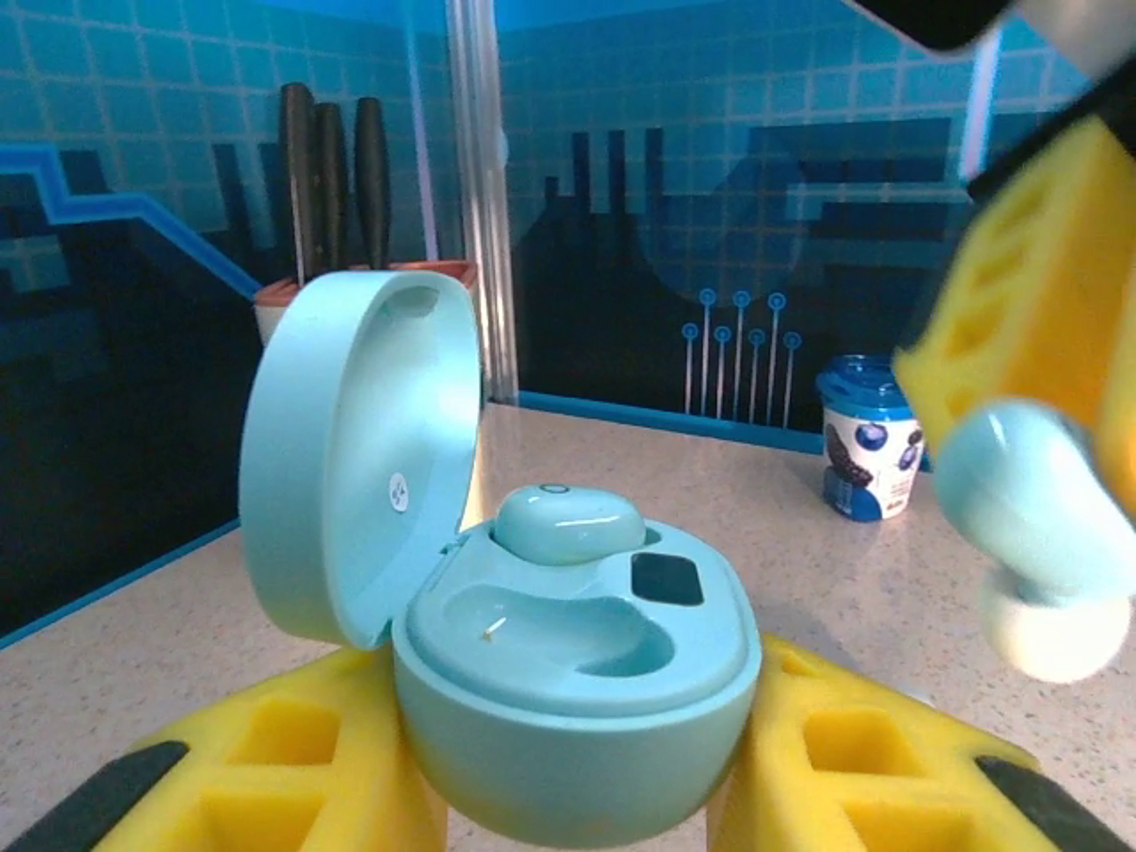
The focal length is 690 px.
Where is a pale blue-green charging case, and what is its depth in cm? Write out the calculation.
Position in the image: (577, 686)
Edge pixels: (266, 349), (703, 803)
Size in pixels = sqrt((703 - 266)**2 + (803 - 349)**2) = 630 px
Actual size ~ 5.7 cm
Depth = focal length * actual size / size in pixels = 690 * 5.7 / 630 = 6.2 cm
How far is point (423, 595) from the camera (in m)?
0.07
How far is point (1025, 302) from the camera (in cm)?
8.1
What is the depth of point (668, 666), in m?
0.06
